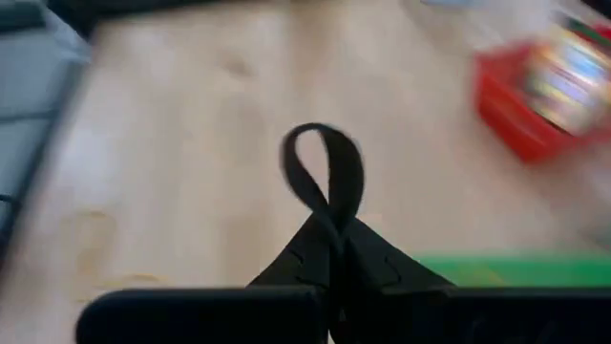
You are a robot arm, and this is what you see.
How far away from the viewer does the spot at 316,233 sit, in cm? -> 8.3
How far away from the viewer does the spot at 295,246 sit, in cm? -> 7.5
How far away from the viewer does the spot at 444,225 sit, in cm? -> 25.6
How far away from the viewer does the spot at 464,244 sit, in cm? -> 24.6
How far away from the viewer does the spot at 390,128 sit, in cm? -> 32.3
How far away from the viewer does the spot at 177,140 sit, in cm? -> 33.5
